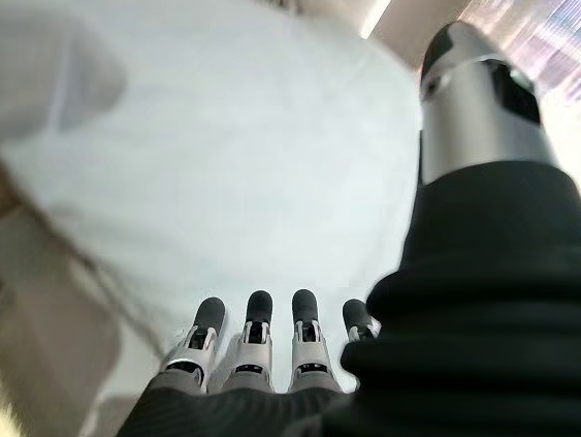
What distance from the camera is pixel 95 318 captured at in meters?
0.27

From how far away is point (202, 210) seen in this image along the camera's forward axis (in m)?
0.28

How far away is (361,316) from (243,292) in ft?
0.51

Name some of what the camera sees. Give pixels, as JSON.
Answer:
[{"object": "duvet", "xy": [212, 169]}]

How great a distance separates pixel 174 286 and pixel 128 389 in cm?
9.5

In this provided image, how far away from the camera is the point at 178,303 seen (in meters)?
0.25

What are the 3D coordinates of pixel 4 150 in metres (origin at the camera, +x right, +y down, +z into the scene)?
(-0.248, -0.059, 0.265)

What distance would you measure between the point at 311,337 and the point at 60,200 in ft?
0.85

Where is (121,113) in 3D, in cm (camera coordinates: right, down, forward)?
(-17.0, -10.5, 31.4)

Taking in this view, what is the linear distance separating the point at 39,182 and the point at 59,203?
0.091 ft

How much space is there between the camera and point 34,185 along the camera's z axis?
26.1cm

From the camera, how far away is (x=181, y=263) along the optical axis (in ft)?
0.84

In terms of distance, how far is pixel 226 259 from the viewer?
0.26 meters

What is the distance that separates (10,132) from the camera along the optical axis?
269 mm

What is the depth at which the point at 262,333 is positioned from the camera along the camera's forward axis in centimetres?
10.6
